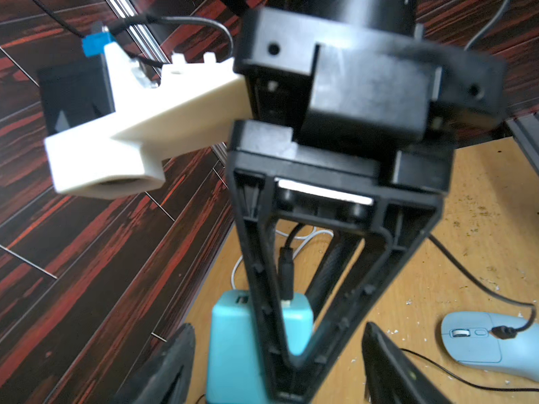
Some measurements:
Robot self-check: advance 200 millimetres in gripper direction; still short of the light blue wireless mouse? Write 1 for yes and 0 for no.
0
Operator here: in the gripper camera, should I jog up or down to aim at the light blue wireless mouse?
Down
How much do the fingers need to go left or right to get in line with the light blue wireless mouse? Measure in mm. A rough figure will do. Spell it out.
Two hundred seventy millimetres right
